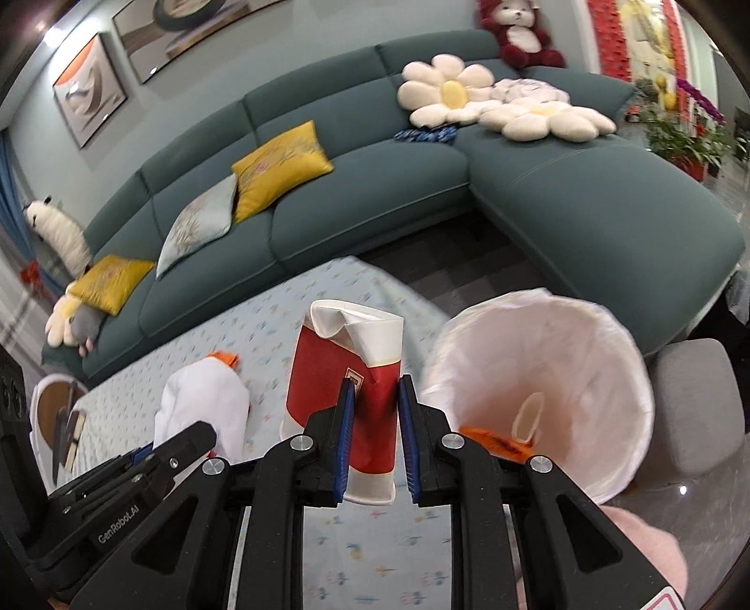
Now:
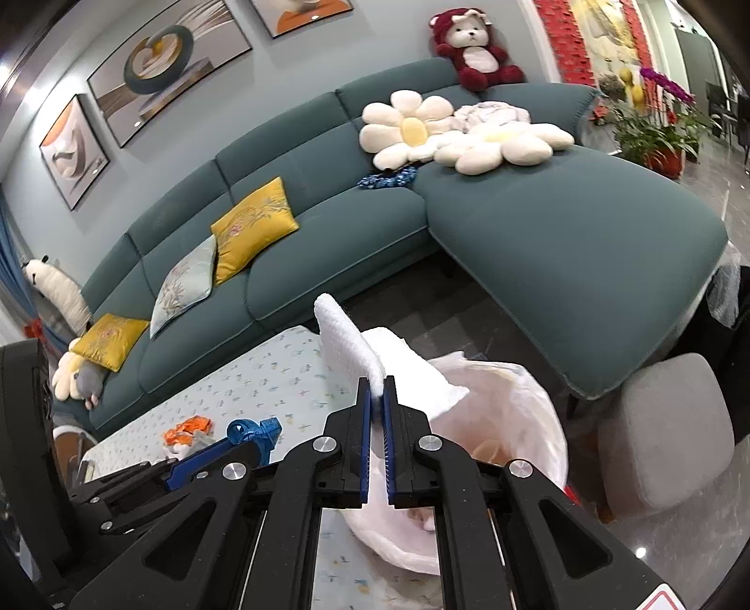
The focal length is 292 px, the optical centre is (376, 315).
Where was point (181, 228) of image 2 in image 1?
[199, 167]
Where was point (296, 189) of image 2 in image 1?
[328, 135]
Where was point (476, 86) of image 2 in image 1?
[518, 63]
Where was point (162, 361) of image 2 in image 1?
[168, 301]
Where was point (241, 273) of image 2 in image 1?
[265, 212]
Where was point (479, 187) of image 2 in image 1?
[525, 153]
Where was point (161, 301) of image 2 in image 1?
[173, 237]
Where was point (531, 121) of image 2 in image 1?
[571, 103]
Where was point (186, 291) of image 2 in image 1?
[202, 227]
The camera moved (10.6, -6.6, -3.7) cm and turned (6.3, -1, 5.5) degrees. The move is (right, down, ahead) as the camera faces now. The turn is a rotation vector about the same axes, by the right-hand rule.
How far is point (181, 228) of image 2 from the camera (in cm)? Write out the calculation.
In image 1: (199, 167)
Lens distortion: too large to triangulate
Estimated depth ≈ 127.0 cm
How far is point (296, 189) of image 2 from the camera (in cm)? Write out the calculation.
In image 1: (328, 135)
Lens distortion: too large to triangulate
Estimated depth ≈ 124.5 cm
